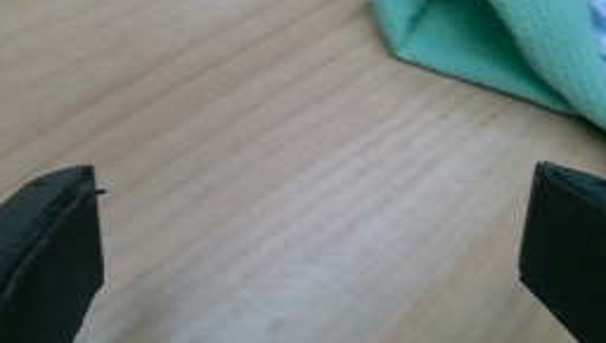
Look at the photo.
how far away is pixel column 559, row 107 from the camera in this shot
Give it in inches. 6.3 inches
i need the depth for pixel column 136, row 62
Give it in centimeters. 15.6 centimeters
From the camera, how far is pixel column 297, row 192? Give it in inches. 5.5 inches
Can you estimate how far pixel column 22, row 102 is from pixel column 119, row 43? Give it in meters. 0.035 meters
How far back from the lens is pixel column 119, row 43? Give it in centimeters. 15.9 centimeters
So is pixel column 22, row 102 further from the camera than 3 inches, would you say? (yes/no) yes
